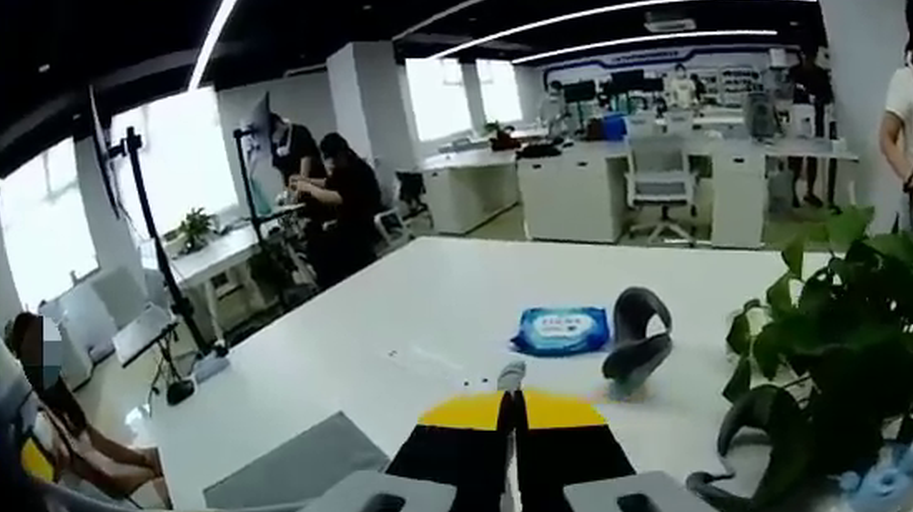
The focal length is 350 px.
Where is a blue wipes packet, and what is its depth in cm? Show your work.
Pixel: (559, 329)
Endpoints: (516, 333), (609, 330)
Apparent size = √((609 − 516)² + (333 − 330)²) = 93 px
Real size ≈ 17.0 cm
Distance = focal length × real size / apparent size = 350 × 17.0 / 93 = 64.0 cm
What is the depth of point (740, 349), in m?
0.382
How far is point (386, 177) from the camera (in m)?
4.326
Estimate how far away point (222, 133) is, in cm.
337.9
